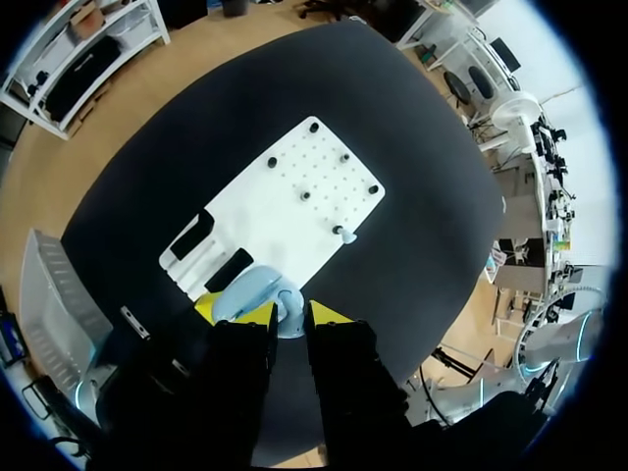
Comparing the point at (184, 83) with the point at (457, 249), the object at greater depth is the point at (184, 83).
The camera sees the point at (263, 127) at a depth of 0.26 meters.
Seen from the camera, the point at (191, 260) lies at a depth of 0.23 meters.
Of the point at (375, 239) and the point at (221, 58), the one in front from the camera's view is the point at (375, 239).
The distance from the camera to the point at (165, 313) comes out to 0.22 meters.
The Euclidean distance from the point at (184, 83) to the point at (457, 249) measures 1.55 meters.
